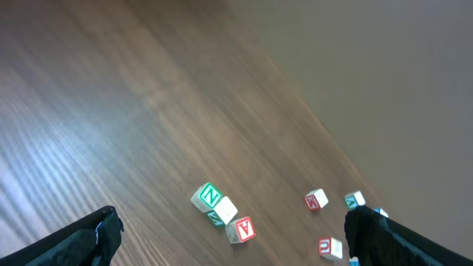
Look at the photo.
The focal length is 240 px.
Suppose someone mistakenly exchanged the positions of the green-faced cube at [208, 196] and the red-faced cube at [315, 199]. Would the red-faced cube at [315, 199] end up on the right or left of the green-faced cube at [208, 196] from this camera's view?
Left.

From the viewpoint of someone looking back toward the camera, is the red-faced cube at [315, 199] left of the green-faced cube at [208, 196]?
Yes.

